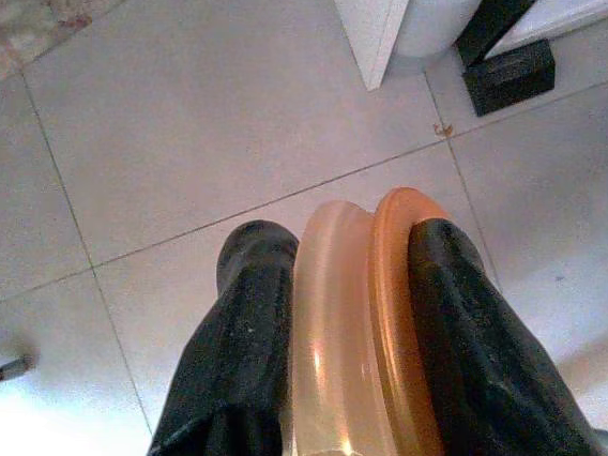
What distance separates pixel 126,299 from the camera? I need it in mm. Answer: 692mm
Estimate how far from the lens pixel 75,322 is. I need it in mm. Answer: 701mm
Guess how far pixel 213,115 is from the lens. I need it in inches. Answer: 25.9in
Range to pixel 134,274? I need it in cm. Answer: 68.8cm
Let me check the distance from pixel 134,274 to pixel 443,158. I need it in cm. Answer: 50.6cm
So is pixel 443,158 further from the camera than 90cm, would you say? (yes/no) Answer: no
